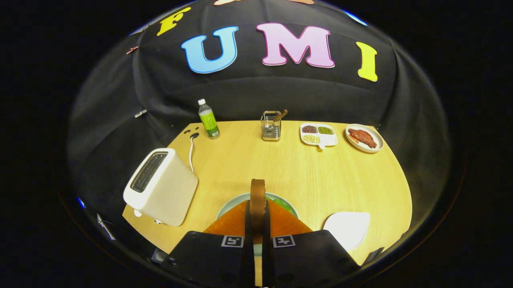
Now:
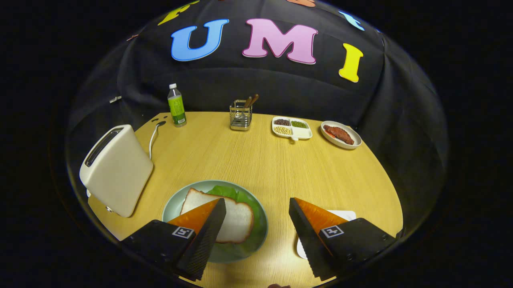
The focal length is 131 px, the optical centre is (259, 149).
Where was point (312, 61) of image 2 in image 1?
[331, 65]
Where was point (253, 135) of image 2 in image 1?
[284, 144]
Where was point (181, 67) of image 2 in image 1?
[203, 79]
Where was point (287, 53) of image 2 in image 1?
[305, 59]
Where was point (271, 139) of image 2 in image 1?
[300, 147]
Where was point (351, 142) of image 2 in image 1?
[374, 145]
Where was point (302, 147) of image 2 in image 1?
[329, 153]
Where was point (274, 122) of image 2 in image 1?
[302, 130]
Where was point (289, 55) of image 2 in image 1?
[308, 60]
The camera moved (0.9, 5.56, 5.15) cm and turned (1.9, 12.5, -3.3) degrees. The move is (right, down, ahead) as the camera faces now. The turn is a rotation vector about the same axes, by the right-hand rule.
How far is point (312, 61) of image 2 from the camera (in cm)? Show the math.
Match in image 1: (331, 65)
Lens distortion: too large to triangulate
Depth ≈ 45.8 cm
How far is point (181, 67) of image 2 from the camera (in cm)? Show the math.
Match in image 1: (203, 79)
Lens distortion: too large to triangulate
Depth ≈ 46.3 cm
